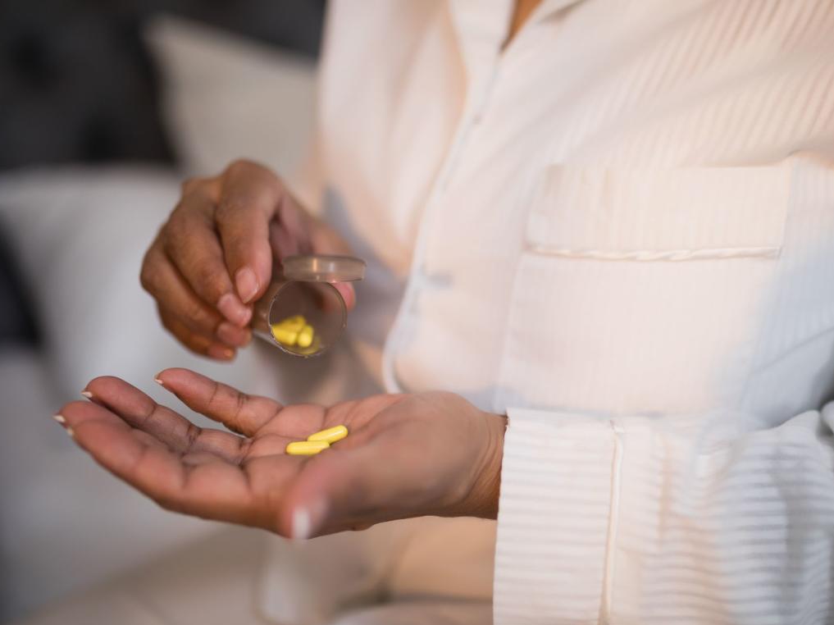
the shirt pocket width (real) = 12.7 cm.
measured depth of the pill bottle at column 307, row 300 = 41.3 cm.
